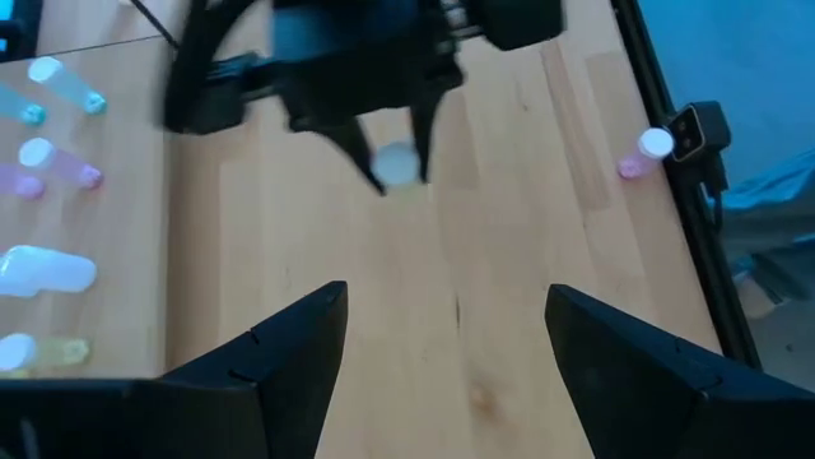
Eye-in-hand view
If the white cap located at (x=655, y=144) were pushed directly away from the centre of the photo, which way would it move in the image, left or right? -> right
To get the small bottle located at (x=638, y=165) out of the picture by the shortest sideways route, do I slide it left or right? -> right
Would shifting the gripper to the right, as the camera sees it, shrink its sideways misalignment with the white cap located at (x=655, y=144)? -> yes
